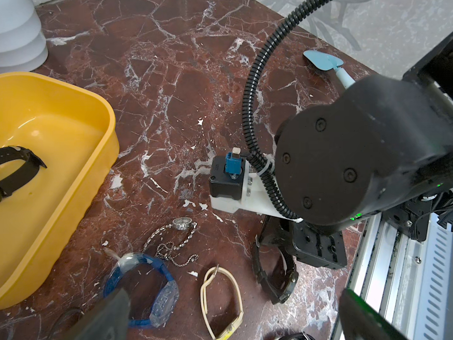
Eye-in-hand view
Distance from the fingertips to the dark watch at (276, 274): 21 cm.
